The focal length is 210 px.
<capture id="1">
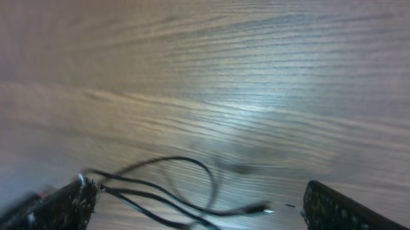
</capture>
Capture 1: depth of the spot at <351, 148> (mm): 246
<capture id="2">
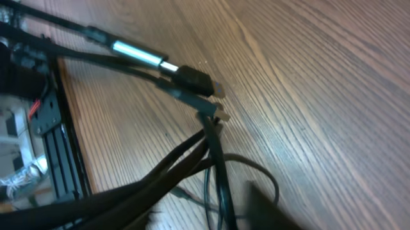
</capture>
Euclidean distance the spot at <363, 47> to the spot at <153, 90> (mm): 322
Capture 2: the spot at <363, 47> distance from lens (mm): 278
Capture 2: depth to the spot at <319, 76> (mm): 287
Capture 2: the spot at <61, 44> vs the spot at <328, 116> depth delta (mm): 202
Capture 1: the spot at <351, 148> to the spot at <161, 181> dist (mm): 251
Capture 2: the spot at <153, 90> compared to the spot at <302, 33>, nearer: spot at <302, 33>
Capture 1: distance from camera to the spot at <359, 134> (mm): 243
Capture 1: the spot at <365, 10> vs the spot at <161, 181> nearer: spot at <365, 10>
